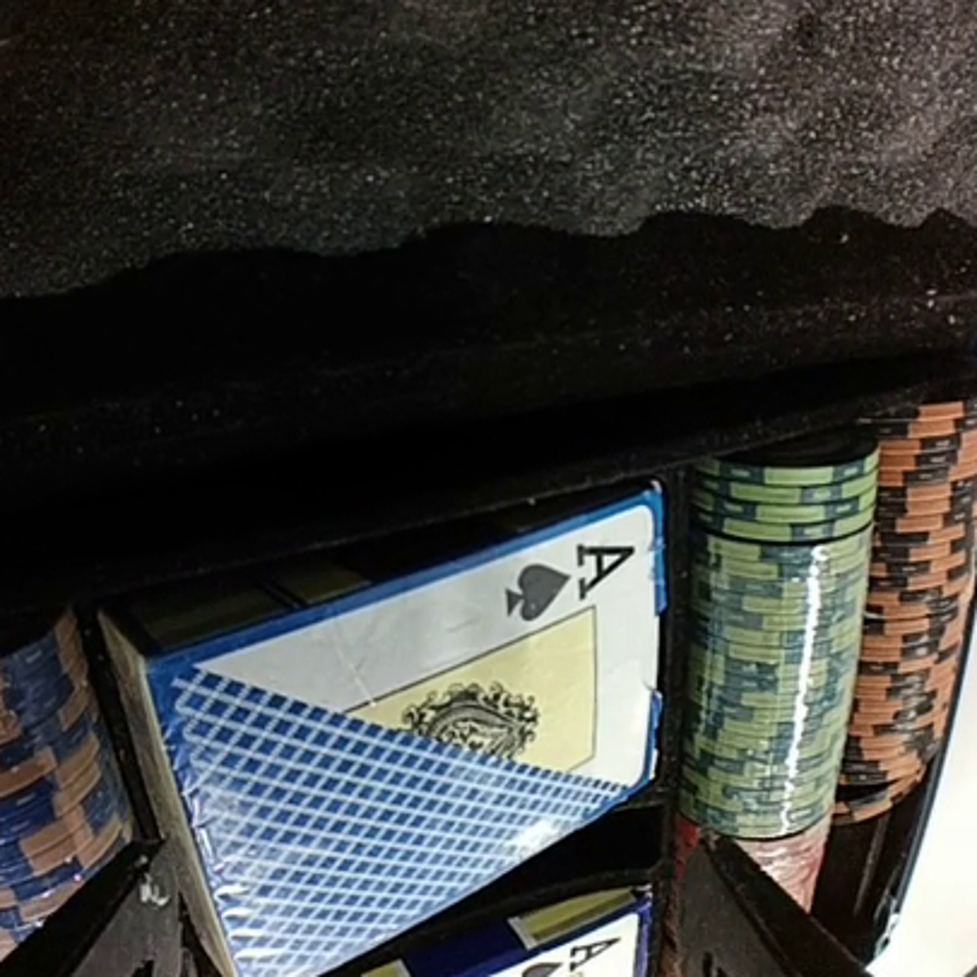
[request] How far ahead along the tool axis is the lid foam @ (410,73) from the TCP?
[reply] 0.016 m
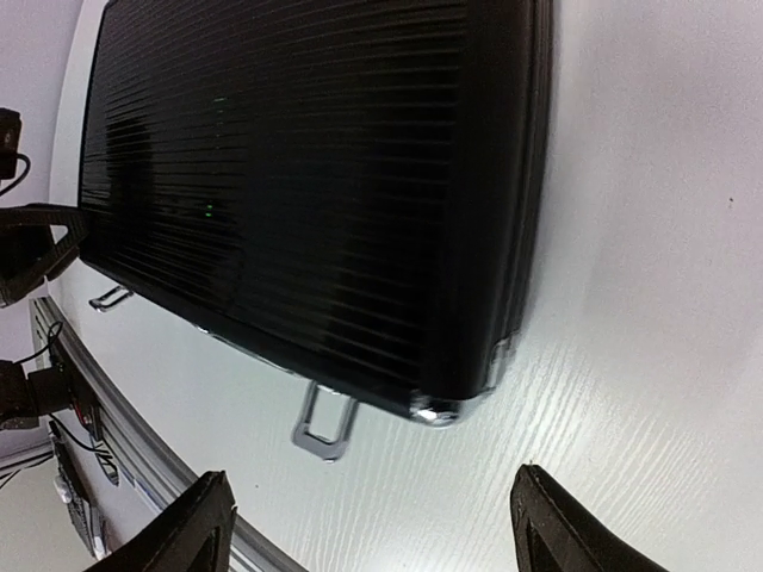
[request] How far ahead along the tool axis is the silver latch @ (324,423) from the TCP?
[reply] 0.101 m
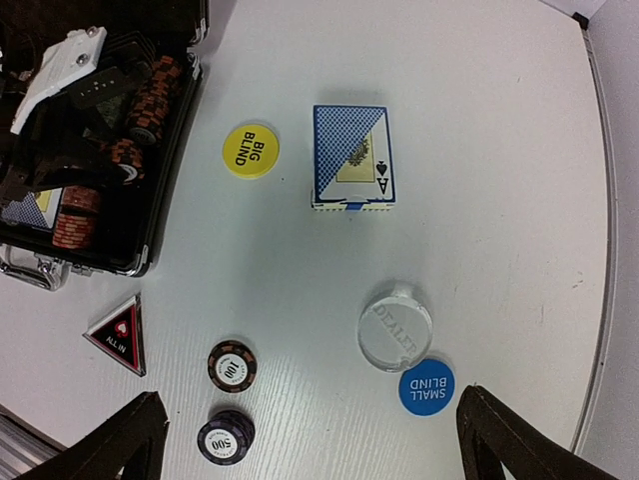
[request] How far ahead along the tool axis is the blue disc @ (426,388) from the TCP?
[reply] 0.116 m
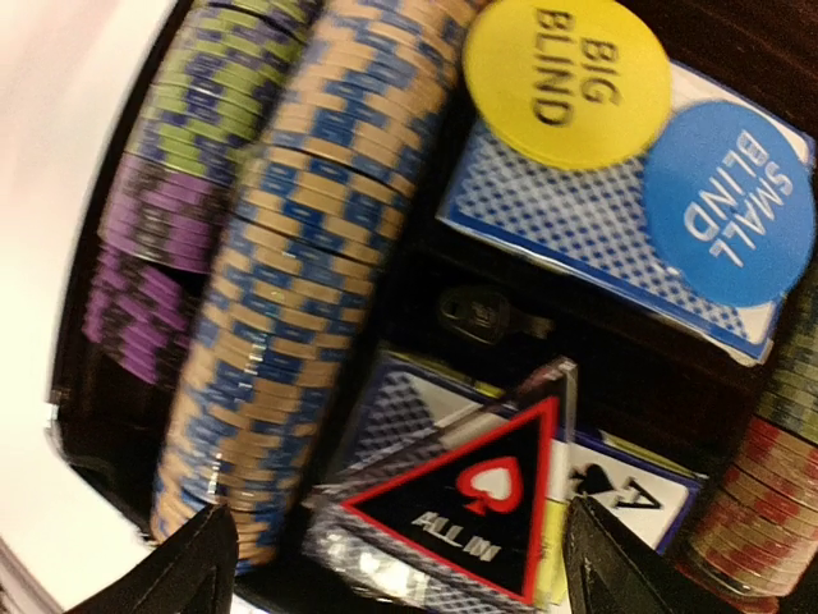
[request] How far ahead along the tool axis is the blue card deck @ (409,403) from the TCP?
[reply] 0.021 m
